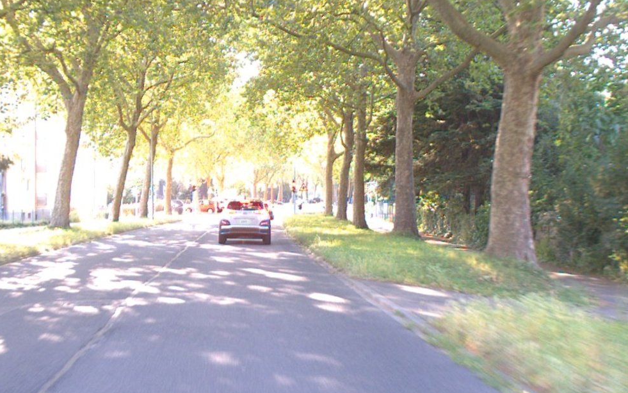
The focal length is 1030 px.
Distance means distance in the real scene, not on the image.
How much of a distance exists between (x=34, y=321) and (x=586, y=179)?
2304 centimetres

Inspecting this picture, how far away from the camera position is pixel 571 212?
3293 cm

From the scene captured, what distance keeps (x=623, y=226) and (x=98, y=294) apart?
16.3 m

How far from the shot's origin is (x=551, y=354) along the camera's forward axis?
29.5 feet

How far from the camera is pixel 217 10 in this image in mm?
38159

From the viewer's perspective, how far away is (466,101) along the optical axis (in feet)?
156

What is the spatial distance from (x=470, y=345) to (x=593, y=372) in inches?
89.0

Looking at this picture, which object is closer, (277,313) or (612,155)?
(277,313)

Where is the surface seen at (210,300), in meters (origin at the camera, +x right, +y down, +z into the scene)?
(-1.68, 1.59, 16.59)

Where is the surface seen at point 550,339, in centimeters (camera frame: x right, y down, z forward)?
(213, 123, 950)

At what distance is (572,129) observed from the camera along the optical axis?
35.1 metres

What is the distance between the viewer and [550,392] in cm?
830

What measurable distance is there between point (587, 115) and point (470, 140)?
493 inches

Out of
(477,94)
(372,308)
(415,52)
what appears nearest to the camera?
(372,308)

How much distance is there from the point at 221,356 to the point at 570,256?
27.1 metres

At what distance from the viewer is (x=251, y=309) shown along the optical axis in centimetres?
1525

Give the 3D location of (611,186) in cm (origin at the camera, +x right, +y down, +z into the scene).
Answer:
(799, -25, 2853)

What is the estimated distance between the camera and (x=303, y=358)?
10.5 meters

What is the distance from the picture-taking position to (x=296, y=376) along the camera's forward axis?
366 inches

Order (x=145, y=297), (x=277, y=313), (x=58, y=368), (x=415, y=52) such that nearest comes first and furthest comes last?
(x=58, y=368), (x=277, y=313), (x=145, y=297), (x=415, y=52)

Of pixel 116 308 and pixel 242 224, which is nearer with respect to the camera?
pixel 116 308

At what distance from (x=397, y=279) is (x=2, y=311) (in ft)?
26.8

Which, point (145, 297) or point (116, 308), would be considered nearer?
point (116, 308)
